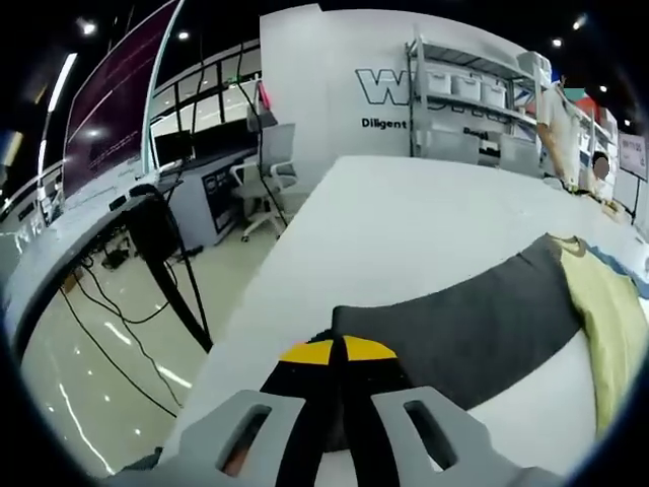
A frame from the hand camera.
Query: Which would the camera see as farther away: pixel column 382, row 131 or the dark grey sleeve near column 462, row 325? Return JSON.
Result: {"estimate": "pixel column 382, row 131"}
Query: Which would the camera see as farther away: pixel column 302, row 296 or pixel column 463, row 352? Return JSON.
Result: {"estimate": "pixel column 302, row 296"}
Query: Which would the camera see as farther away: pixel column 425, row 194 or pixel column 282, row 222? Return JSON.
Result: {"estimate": "pixel column 282, row 222"}
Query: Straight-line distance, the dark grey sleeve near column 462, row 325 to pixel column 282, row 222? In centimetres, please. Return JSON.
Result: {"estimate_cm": 209.8}
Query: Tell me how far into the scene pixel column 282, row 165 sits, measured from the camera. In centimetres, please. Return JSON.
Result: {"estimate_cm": 165.3}
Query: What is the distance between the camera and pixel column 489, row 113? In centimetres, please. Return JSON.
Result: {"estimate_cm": 176.7}
